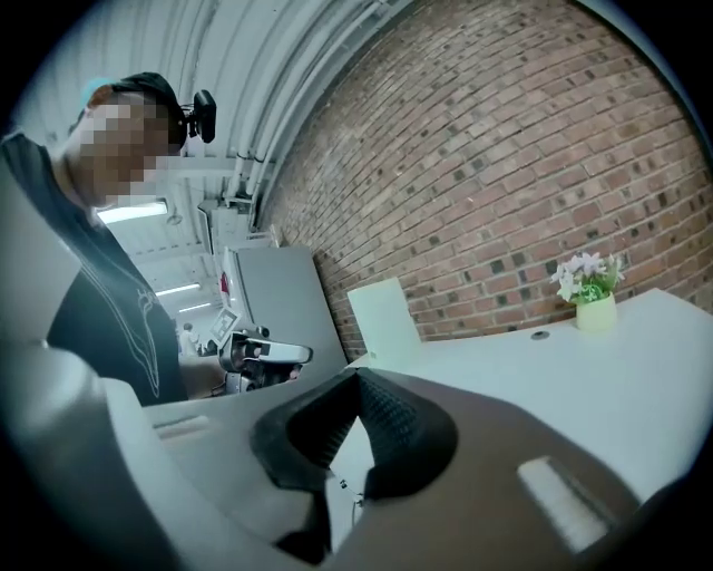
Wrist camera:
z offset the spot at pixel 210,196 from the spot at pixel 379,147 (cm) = 97.6
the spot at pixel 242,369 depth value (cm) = 21.8
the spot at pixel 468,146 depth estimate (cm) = 44.2
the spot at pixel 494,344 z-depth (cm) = 45.2
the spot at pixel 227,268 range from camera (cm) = 82.5
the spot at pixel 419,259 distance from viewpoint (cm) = 69.3
